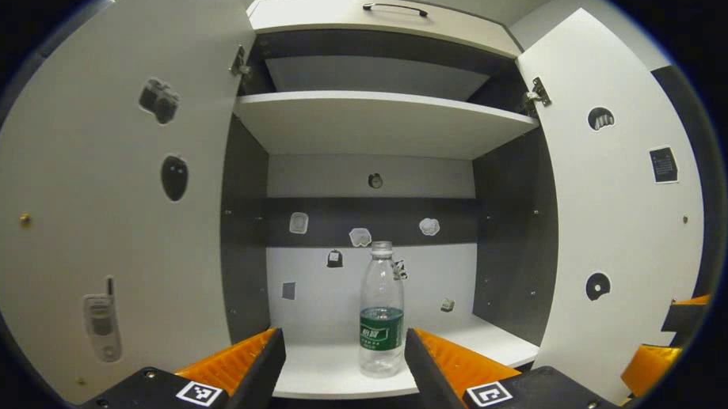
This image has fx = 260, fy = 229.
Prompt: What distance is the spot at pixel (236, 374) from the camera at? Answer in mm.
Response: 76

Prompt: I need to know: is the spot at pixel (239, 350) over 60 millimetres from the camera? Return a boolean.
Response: True

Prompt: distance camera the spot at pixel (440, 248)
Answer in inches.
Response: 21.5

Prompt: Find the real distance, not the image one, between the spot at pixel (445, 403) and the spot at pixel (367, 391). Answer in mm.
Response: 271

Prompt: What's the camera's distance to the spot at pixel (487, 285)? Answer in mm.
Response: 497

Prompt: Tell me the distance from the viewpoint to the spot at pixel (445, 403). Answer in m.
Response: 0.061

